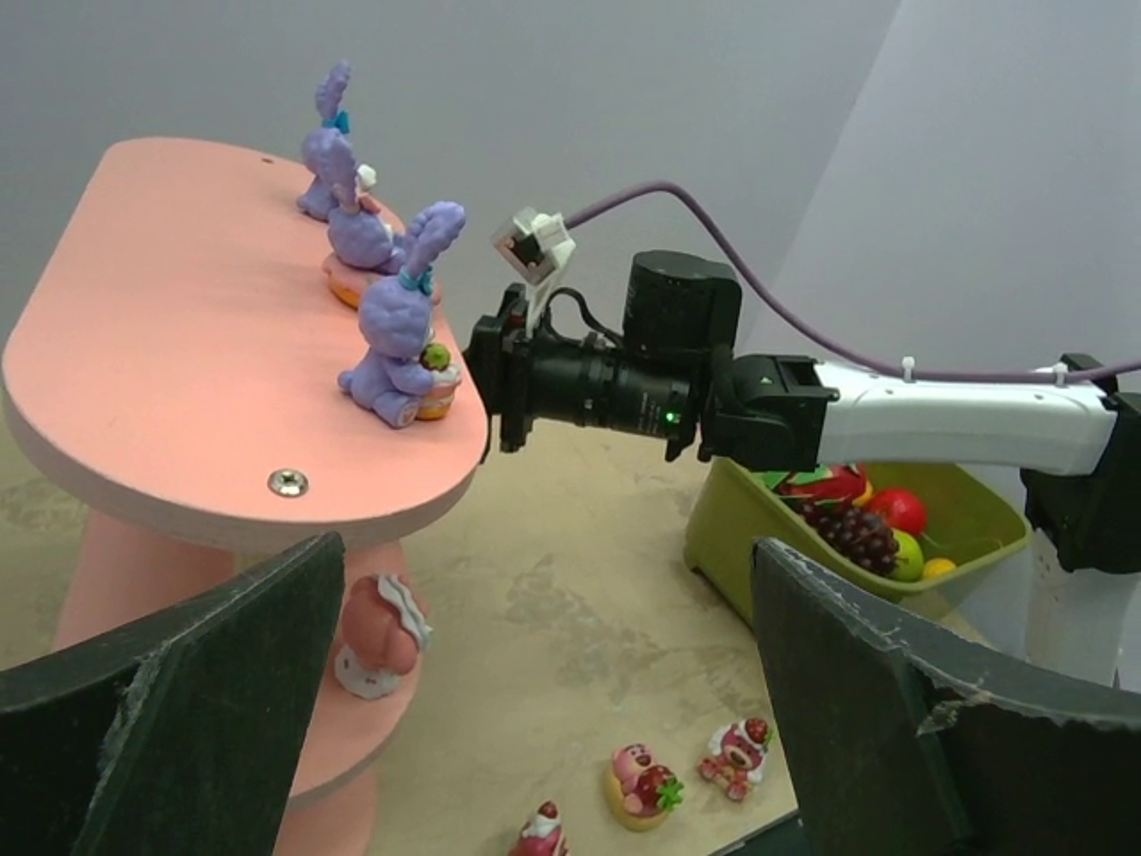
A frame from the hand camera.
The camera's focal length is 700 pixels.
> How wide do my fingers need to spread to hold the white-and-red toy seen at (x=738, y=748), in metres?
About 0.048 metres across.
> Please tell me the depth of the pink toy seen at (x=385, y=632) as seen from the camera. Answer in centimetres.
Somewhere near 34.1 centimetres.
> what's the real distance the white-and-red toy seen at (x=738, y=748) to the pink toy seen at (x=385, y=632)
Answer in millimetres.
380 millimetres
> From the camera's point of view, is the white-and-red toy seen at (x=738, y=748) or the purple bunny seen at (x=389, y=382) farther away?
My answer is the white-and-red toy.
